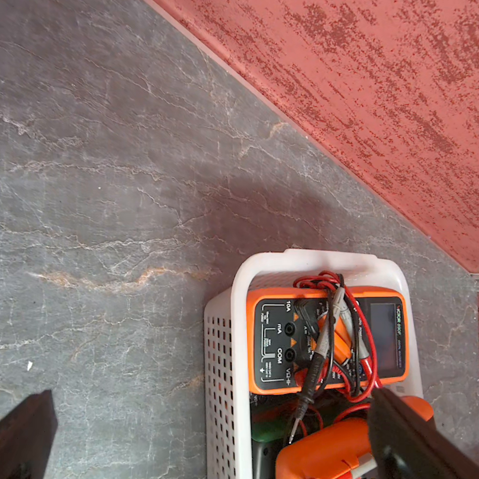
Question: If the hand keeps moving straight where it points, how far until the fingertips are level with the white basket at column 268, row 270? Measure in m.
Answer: 0.163 m.

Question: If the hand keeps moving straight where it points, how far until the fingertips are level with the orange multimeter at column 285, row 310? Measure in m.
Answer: 0.142 m.

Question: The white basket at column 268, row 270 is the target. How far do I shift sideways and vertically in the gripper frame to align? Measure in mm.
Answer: 49 mm right; 67 mm down.

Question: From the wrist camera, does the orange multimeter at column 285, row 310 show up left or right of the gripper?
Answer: Right.

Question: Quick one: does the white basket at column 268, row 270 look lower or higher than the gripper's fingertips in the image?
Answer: Higher.

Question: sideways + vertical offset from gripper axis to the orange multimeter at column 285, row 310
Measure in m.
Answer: 0.061 m right; 0.090 m down.

